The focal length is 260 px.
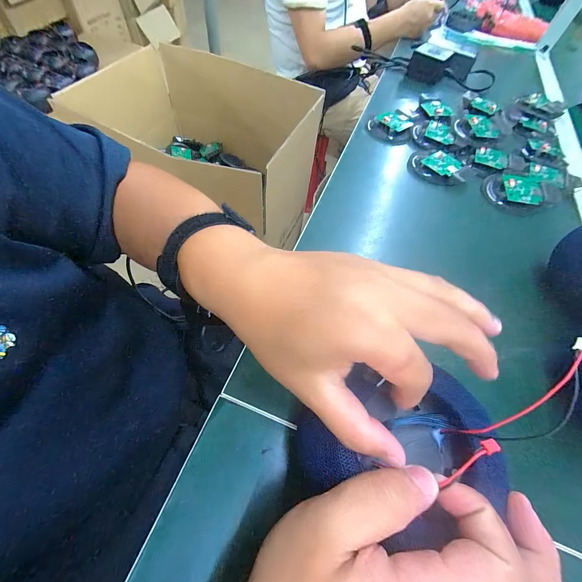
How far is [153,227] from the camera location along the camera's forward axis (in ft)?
0.899

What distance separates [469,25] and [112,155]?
1.220 m

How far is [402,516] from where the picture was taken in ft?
0.418

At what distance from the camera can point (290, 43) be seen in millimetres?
901

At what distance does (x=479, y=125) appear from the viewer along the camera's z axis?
19.48 inches

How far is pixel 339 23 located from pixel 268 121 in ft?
1.318

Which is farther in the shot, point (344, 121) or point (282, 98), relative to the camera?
point (344, 121)

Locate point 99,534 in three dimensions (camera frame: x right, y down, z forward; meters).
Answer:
(-0.165, 0.210, 0.221)

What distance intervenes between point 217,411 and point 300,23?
108.9cm

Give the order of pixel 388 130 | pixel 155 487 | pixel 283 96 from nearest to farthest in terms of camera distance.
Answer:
pixel 155 487 < pixel 388 130 < pixel 283 96

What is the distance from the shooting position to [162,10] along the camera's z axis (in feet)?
6.298

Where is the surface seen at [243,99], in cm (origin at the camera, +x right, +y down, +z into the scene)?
(-15.1, -59.9, 83.2)

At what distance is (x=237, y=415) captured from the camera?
9.70 inches

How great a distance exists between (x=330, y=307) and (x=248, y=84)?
2.973ft

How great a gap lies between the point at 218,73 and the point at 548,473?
42.95 inches

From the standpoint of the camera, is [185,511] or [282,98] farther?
[282,98]

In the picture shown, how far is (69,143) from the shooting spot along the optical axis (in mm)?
216

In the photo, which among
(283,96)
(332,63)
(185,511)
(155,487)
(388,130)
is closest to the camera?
(185,511)

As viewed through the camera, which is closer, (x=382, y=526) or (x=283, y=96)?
(x=382, y=526)

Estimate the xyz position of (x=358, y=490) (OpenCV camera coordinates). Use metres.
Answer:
(0.034, 0.101, 0.132)

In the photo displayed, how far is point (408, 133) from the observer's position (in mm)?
516

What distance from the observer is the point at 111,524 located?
8.99 inches

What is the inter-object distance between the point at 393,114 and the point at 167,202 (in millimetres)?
488
